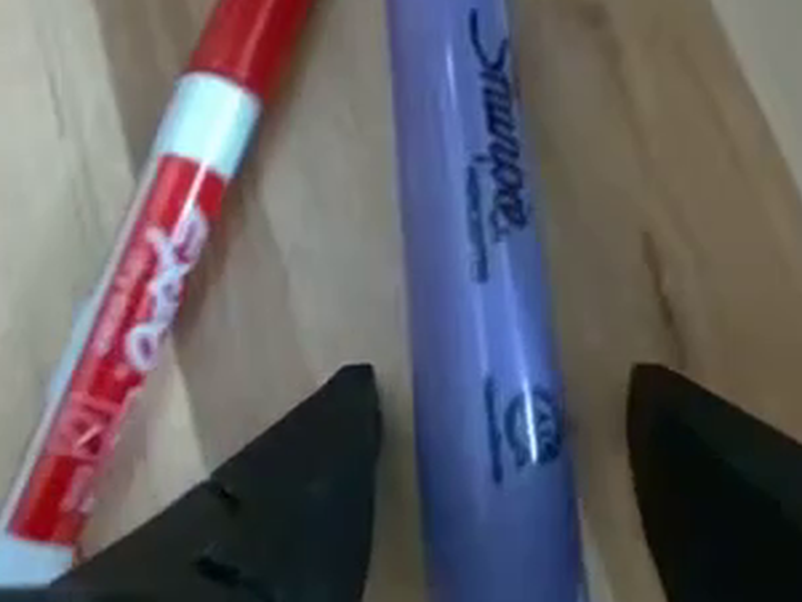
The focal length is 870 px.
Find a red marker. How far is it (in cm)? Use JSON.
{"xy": [161, 281], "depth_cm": 10.2}
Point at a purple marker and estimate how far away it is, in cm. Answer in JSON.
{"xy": [480, 227], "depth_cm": 9.2}
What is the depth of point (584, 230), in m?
0.11
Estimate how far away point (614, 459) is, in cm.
10.5
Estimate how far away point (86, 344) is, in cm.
10.0
